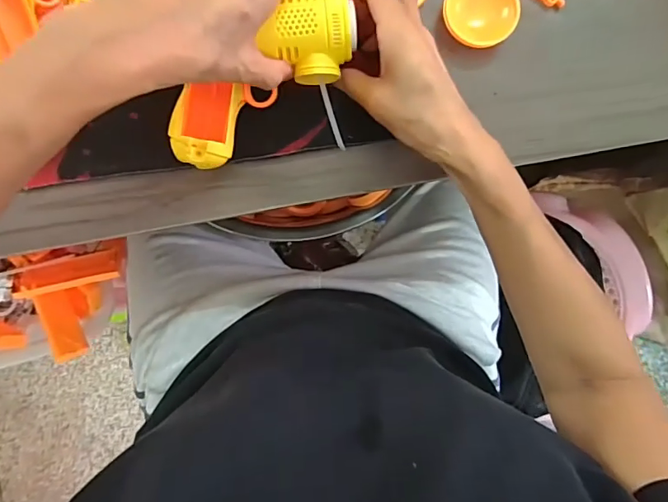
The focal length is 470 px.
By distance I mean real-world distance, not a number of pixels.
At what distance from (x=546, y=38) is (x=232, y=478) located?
0.373m

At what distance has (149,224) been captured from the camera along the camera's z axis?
1.188 ft

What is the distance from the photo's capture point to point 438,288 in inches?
19.30

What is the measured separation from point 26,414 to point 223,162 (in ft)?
3.273

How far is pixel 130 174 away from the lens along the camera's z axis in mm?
356

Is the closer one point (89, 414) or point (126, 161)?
point (126, 161)

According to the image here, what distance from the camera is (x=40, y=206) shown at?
35.1 cm

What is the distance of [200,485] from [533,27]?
0.385m

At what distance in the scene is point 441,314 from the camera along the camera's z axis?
1.489ft

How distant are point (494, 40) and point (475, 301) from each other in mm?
272

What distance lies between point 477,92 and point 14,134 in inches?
12.11

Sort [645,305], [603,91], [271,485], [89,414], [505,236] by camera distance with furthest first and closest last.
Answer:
[89,414] → [645,305] → [603,91] → [505,236] → [271,485]

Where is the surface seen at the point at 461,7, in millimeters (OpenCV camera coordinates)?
(97, -185, 339)

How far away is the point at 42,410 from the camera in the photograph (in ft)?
3.460

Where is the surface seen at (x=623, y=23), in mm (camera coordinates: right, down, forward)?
(230, -181, 352)

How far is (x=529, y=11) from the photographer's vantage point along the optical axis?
360 mm

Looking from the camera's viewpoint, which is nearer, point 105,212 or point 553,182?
point 105,212

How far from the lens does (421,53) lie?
291 millimetres

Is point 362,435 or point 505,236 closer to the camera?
point 362,435

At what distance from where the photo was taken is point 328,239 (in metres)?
0.582

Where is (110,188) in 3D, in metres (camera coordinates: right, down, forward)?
(-0.167, -0.048, 0.360)

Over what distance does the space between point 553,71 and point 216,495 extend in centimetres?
36.6

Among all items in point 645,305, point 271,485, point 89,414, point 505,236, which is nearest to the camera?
point 271,485
